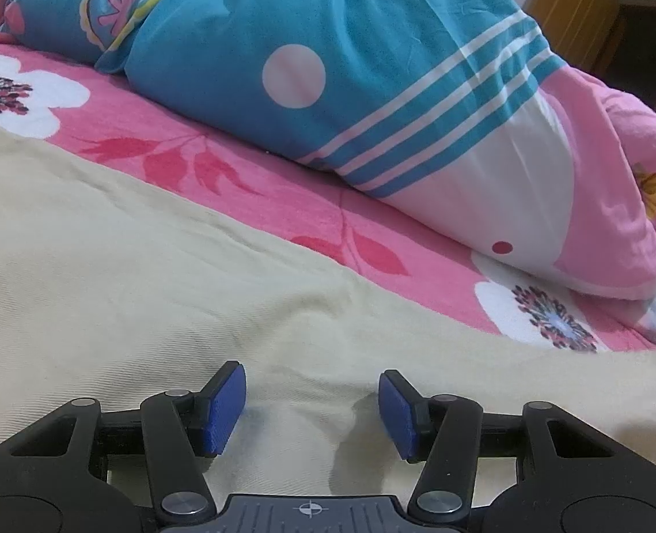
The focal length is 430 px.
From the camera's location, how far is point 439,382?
0.19 metres

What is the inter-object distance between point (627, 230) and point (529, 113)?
0.639 feet

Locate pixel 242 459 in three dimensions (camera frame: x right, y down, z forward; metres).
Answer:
(-0.026, 0.059, 0.120)

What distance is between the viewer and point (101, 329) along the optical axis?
0.14 m

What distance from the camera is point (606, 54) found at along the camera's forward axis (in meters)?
2.23

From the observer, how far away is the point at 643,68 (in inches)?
73.93

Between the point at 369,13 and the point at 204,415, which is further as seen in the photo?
the point at 369,13

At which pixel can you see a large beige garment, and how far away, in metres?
(80, 273), 0.152 metres

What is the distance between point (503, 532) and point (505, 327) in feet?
1.06

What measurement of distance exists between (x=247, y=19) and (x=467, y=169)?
9.75 inches

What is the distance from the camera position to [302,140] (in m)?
0.39

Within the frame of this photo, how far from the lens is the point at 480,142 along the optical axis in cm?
36.3

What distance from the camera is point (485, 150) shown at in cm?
36.6

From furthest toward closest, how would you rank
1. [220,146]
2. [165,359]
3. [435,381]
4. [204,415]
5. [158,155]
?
[220,146]
[158,155]
[435,381]
[165,359]
[204,415]

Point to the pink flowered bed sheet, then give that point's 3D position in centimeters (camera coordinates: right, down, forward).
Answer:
(224, 175), at (-8.4, -7.5, 34.1)

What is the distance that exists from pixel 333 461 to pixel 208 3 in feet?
1.39

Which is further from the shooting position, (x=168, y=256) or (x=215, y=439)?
(x=168, y=256)

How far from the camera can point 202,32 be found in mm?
361

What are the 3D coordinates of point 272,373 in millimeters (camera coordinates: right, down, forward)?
(-21, 42, 163)
